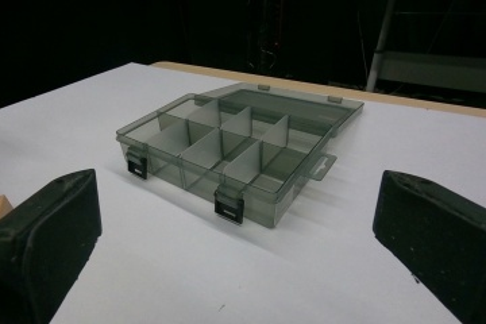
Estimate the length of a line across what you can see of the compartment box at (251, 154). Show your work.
Actual span ≈ 22.2 cm
Opposite edges: (118, 132), (330, 167)
Span in pixels = √((330 - 118)² + (167 - 132)²) = 215 px
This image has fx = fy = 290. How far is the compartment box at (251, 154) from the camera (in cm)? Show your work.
Distance = focal length × actual span / span in pixels = 290 × 22.2 / 215 = 29.9 cm
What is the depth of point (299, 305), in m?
0.19
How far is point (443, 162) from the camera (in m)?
0.30
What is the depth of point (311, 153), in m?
0.26
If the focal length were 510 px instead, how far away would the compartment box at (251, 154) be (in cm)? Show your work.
Distance = focal length × actual span / span in pixels = 510 × 22.2 / 215 = 52.7 cm
